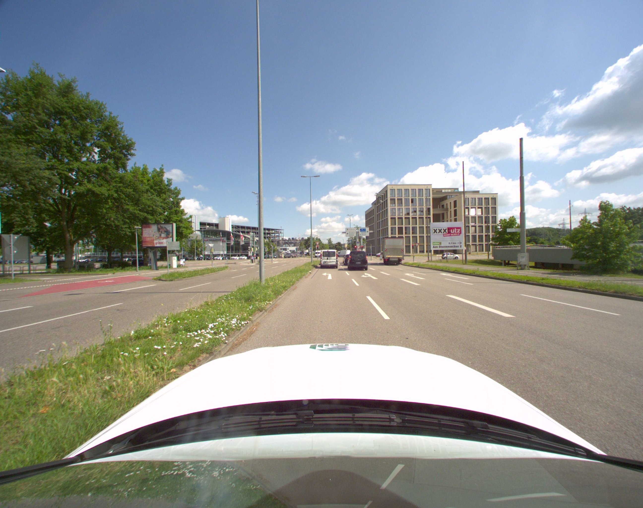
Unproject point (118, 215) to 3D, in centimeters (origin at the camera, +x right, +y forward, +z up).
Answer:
(-2270, 2627, 396)

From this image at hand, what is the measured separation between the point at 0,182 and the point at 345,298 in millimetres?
22085

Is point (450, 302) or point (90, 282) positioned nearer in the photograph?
point (450, 302)

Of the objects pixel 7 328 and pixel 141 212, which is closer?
pixel 7 328

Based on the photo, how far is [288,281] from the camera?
10.8 m

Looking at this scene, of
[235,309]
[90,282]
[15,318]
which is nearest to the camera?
[235,309]

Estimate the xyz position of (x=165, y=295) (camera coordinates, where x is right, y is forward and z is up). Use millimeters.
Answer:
(-6478, 9735, -1721)

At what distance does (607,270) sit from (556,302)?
1144cm

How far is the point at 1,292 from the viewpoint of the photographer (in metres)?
12.5

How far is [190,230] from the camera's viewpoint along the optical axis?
4033cm

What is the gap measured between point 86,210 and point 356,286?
38039mm

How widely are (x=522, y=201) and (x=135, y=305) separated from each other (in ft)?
78.1

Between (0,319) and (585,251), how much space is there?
2594 centimetres

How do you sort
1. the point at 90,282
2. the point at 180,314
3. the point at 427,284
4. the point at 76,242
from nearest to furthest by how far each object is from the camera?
1. the point at 180,314
2. the point at 427,284
3. the point at 90,282
4. the point at 76,242

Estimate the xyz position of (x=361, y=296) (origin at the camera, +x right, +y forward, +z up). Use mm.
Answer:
(1250, 8430, -1527)

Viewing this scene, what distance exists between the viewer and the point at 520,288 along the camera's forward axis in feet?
33.4

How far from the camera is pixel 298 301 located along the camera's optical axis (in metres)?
7.59

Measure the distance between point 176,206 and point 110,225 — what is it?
11.6 m

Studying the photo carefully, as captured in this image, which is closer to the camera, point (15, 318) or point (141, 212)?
point (15, 318)

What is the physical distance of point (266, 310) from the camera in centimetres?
611

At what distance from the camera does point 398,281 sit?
13.1 meters

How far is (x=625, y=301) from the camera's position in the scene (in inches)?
295

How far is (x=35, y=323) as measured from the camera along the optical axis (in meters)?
5.85
